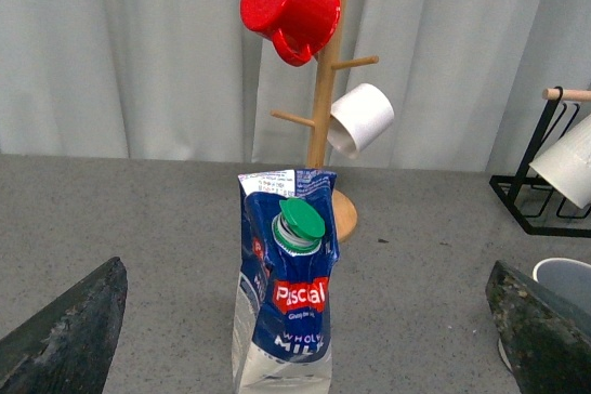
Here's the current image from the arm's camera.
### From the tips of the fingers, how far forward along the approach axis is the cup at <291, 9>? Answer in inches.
13.1

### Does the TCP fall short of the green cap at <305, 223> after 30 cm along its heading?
No.

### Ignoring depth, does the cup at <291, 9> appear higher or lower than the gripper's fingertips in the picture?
Higher.

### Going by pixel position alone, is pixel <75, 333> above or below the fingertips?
Below.

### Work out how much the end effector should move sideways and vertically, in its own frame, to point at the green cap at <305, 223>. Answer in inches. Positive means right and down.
0.6, 2.9

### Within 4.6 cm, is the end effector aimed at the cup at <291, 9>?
Yes.

